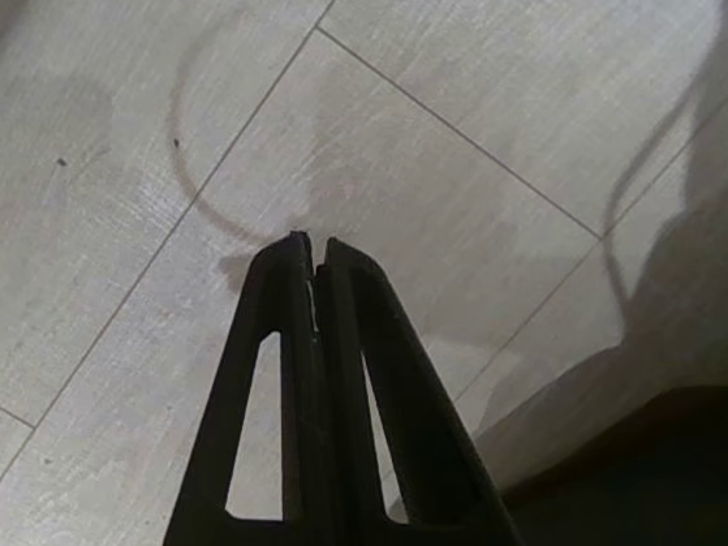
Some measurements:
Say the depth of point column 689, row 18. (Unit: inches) 17.9 inches or so.
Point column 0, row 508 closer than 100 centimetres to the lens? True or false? true
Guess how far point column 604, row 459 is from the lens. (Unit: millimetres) Around 541 millimetres.
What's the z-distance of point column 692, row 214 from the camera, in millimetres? About 493 millimetres.
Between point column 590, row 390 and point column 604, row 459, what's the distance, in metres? Around 0.048 metres.
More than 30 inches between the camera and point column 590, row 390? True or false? false
